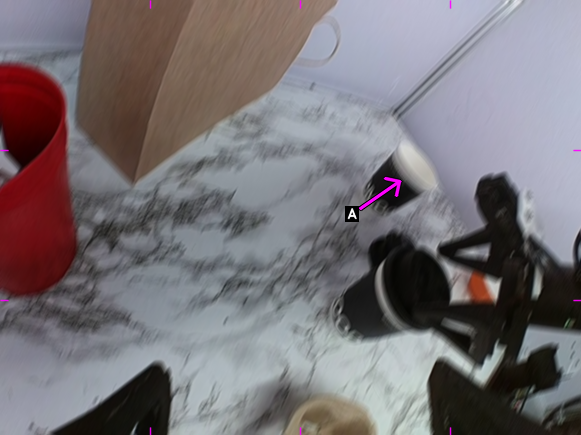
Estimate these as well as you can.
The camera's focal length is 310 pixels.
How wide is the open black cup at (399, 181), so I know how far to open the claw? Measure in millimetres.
Approximately 77 mm.

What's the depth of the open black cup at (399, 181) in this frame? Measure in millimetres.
Approximately 438 mm.

